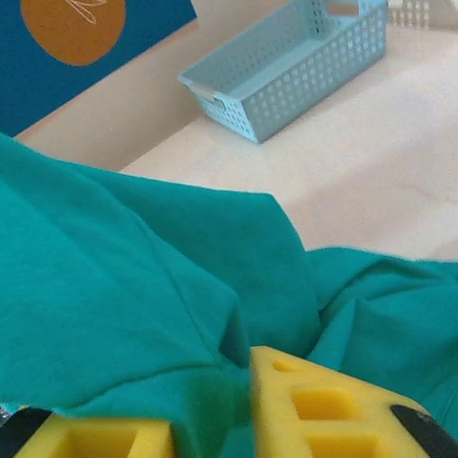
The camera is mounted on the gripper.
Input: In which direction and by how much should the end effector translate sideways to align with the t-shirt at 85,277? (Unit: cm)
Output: 2.5cm to the left.
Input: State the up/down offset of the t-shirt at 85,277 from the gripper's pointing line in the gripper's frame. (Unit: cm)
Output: 3.4cm up.
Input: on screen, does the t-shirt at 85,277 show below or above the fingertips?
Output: Above.
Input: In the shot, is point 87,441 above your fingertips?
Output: No.
